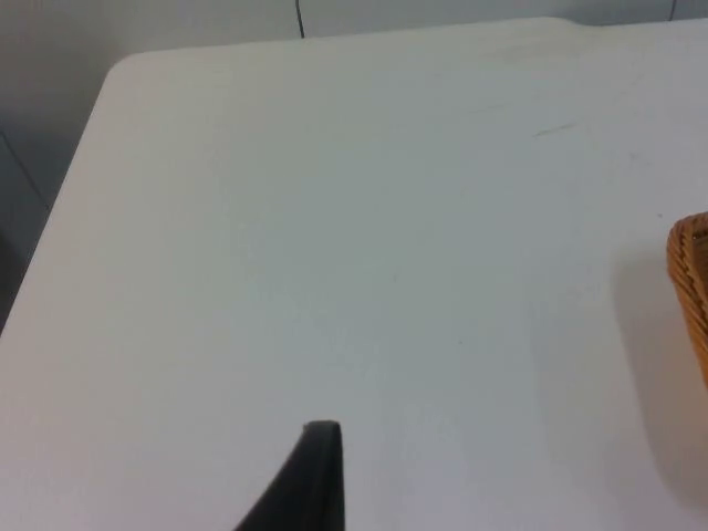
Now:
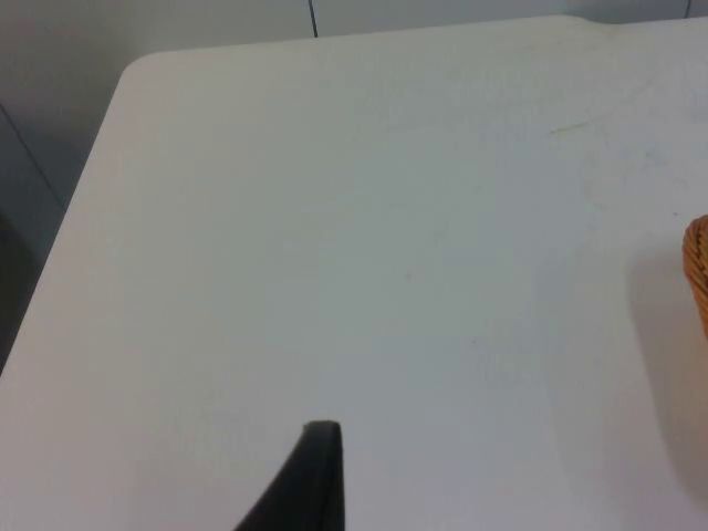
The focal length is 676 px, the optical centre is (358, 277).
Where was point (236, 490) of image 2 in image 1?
[221, 493]
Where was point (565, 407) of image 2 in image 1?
[551, 408]
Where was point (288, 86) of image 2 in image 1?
[274, 87]
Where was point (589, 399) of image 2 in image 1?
[574, 400]
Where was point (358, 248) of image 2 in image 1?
[345, 249]
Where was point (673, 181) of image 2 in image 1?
[658, 183]
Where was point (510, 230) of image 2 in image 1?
[496, 231]
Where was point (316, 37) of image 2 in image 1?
[304, 37]
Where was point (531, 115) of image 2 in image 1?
[517, 117]
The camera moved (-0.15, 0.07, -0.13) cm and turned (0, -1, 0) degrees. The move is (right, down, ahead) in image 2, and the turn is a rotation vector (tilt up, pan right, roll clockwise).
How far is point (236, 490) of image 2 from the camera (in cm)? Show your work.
In image 1: (221, 493)
Lens distortion: small
Without the rotation = (221, 493) rotated by (0, 1, 0) degrees = (233, 492)
Shift in x = 233 − 236 = -3 px, too small to triangulate
Estimated depth ≈ 41.3 cm
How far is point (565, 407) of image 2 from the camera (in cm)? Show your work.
In image 1: (551, 408)
Lens distortion: small
Without the rotation = (551, 408) rotated by (0, 1, 0) degrees = (564, 409)
Shift in y = 409 − 407 = 2 px, too small to triangulate
Estimated depth ≈ 42.9 cm
